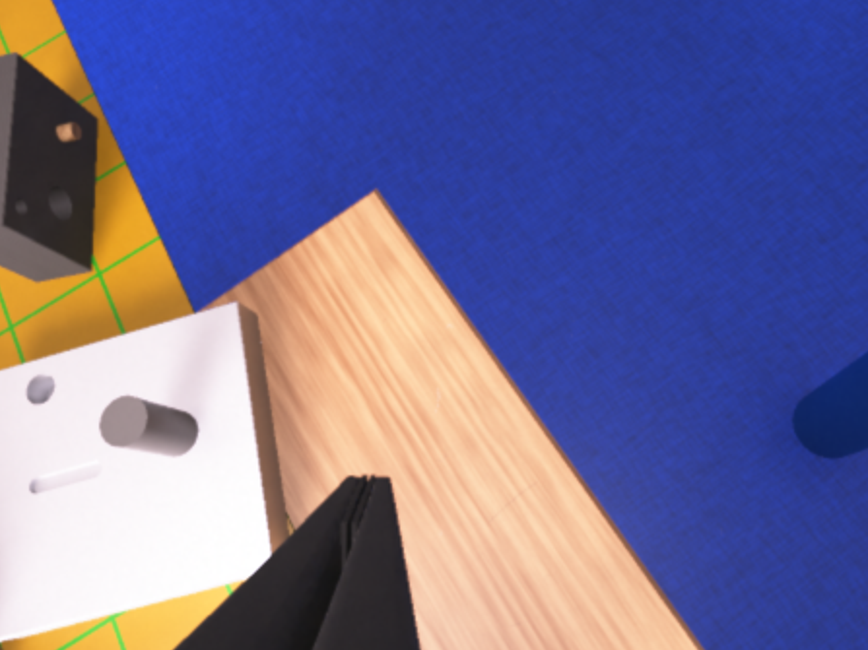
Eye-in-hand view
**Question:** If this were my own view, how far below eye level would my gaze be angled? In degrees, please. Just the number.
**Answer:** 70

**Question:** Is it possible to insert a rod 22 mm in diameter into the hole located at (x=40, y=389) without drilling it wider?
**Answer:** no

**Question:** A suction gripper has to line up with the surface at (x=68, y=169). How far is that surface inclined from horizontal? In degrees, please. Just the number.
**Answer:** 90

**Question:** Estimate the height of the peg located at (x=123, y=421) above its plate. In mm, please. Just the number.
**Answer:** 34

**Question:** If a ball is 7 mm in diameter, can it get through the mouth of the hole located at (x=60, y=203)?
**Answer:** yes

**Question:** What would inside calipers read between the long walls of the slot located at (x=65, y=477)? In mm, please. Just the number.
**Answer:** 6

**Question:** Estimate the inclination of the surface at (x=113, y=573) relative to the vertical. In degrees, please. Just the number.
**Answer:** 90

